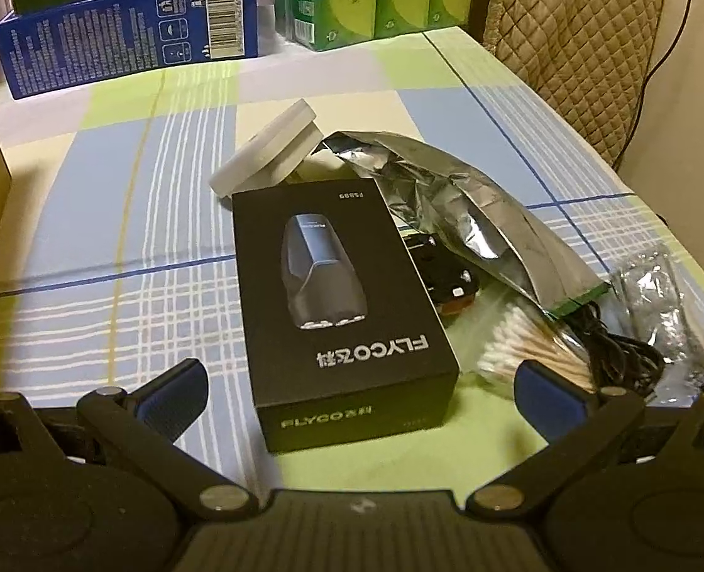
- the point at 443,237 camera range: 25.1 cm
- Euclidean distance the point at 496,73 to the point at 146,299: 41.1 cm
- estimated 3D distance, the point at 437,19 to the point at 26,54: 48.2 cm
